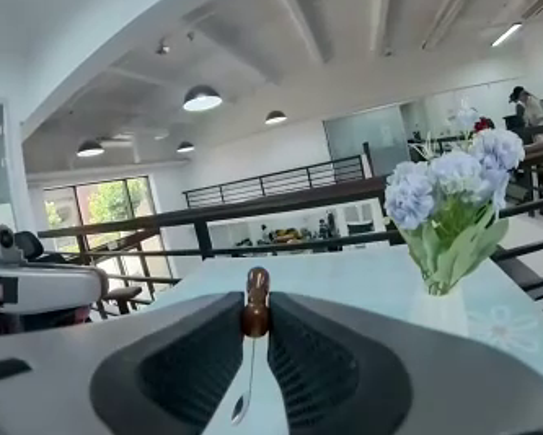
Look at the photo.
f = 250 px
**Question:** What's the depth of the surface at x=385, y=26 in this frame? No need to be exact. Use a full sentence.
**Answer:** The camera depth at the surface at x=385, y=26 is 3.7 meters.

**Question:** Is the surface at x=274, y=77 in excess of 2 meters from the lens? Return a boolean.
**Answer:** True

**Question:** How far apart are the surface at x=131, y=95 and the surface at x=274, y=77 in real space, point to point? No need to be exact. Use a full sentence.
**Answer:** In the real scene, the surface at x=131, y=95 and the surface at x=274, y=77 are separated by 3.1 meters, point to point.

